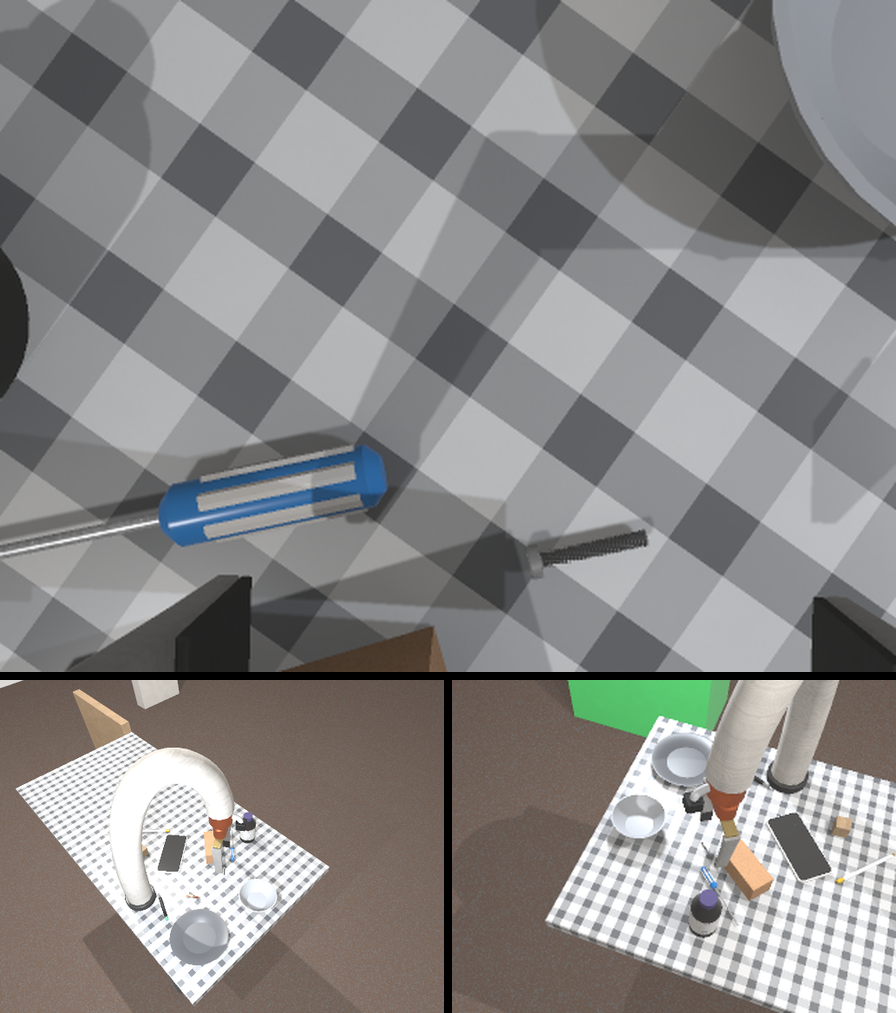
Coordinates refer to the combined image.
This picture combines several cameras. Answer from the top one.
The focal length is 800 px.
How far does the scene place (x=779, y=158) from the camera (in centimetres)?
18.5

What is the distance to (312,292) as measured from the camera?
18.7 cm

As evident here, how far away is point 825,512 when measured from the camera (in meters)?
0.184

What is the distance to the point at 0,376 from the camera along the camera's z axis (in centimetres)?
18.1

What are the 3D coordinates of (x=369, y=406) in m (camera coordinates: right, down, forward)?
(-0.018, 0.016, 0.186)

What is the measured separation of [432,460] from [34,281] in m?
0.100

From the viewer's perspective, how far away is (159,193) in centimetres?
18.8

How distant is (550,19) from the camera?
186 mm

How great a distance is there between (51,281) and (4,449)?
0.131ft

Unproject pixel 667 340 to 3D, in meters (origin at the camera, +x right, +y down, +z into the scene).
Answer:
(0.051, 0.001, 0.185)

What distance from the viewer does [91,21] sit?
0.617ft

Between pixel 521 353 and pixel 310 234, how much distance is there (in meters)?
0.056

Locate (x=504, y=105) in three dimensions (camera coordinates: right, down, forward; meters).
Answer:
(0.013, -0.053, 0.186)

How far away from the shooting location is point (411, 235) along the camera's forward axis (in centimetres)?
18.6

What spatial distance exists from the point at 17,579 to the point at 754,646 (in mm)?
170

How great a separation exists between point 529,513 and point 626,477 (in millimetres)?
24

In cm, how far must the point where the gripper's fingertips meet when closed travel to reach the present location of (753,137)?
12.5

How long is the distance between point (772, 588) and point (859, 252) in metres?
0.081

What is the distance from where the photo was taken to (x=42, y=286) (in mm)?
188
